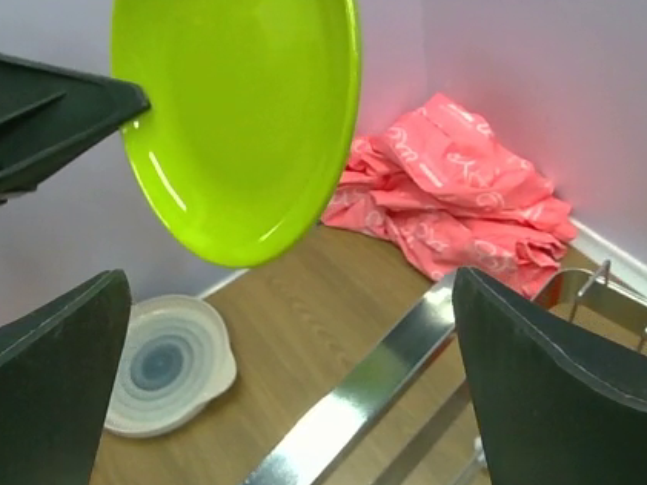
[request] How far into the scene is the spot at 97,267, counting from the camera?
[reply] 74.2 centimetres
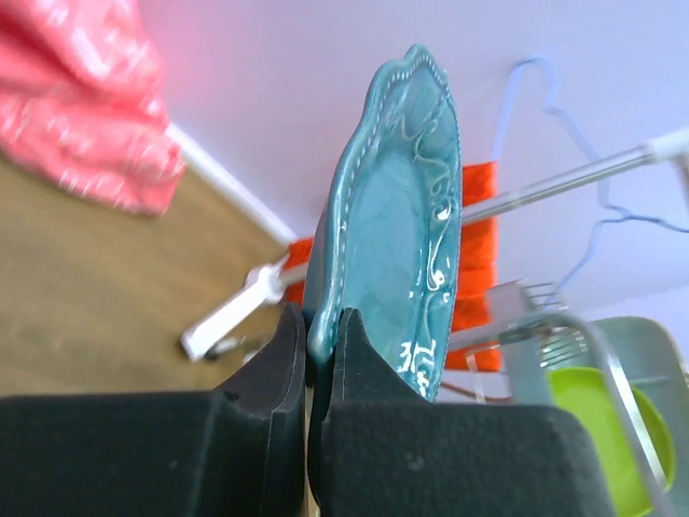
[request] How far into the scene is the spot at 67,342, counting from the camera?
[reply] 38.6 centimetres
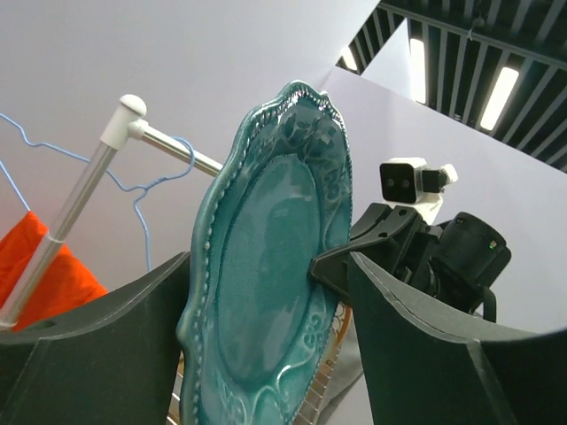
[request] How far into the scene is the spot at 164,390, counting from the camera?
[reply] 11.2 centimetres
